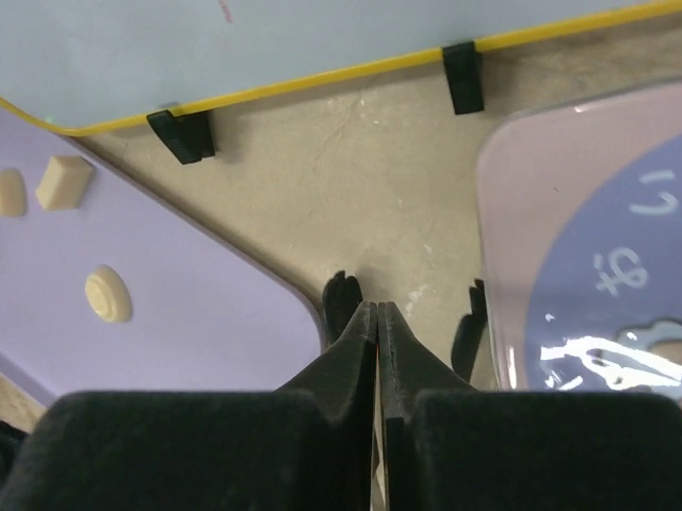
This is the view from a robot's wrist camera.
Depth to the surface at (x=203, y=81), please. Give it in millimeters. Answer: Somewhere near 222 millimeters.
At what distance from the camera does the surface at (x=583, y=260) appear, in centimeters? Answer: It's 14.6 centimeters away.
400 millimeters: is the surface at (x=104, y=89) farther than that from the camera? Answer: no
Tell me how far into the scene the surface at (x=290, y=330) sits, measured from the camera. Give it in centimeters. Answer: Looks like 28.1 centimeters.
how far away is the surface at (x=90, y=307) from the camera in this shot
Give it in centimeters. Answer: Roughly 34.9 centimeters from the viewpoint.
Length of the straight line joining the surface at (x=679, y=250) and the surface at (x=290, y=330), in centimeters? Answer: approx 20.5 centimeters
